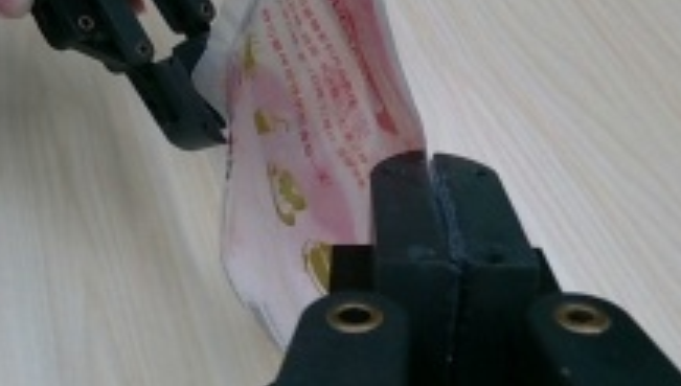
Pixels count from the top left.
### Quick check: how far is the point at (89,340) from the point at (92,180)? I need it in cm. Roughly is fine. Use a full sentence.
The vector from the point at (89,340) to the point at (92,180) has a length of 8 centimetres.

### 10 centimetres: is the point at (32,193) farther than that from the camera? Yes or no?
Yes

### distance camera the point at (89,340)
I need it in cm. Roughly is fine. Use a full sentence.
In this image, the depth of the point at (89,340) is roughly 30 centimetres.

